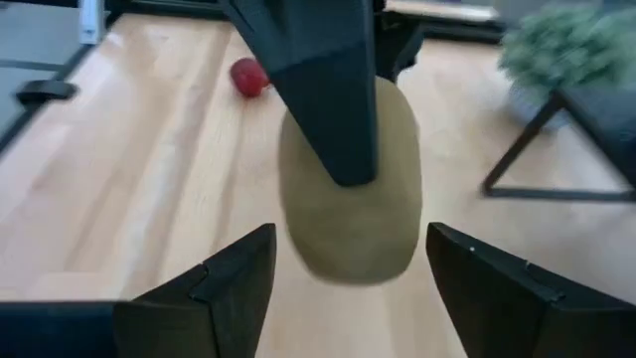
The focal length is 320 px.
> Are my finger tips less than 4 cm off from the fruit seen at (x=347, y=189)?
Yes
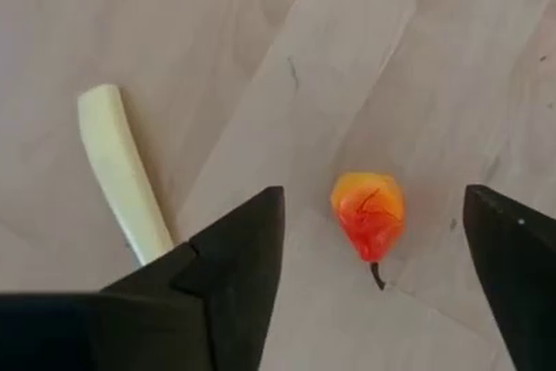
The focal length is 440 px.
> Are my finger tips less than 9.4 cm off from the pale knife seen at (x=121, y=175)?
No
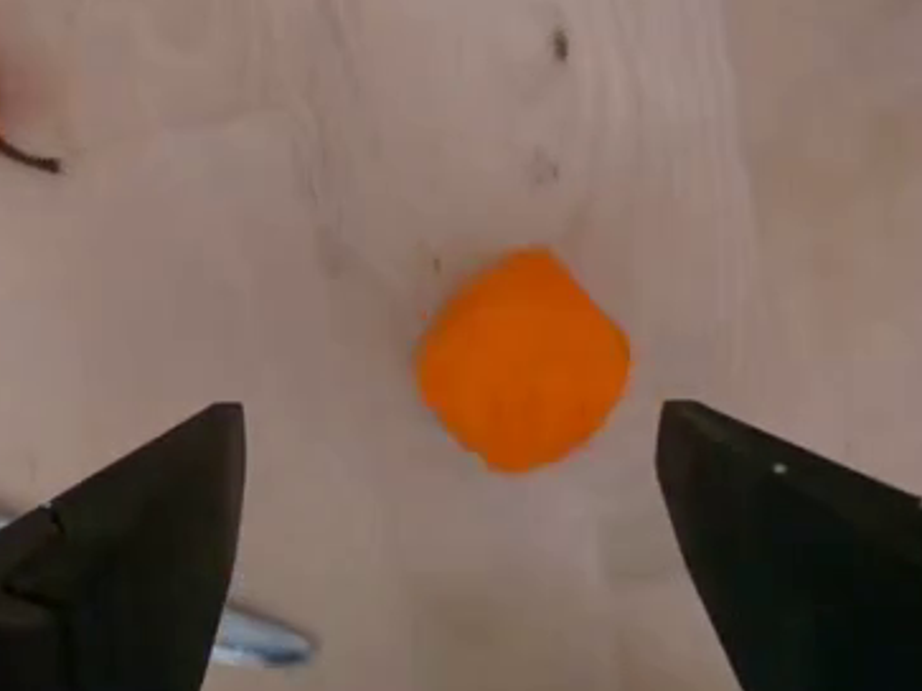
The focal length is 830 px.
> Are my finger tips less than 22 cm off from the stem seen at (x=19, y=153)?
Yes
